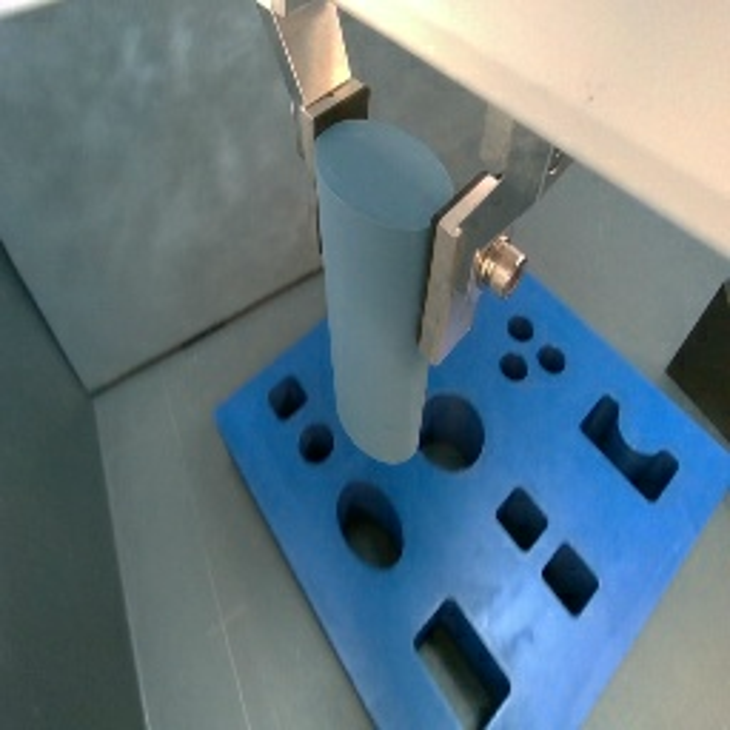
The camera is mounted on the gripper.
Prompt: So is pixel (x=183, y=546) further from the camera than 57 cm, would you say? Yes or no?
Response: No.

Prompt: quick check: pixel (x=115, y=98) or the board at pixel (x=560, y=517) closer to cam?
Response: board at pixel (x=560, y=517)

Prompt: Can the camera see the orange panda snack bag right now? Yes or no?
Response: No.

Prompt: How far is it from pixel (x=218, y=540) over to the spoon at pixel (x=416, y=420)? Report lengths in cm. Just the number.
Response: Spoon not visible.

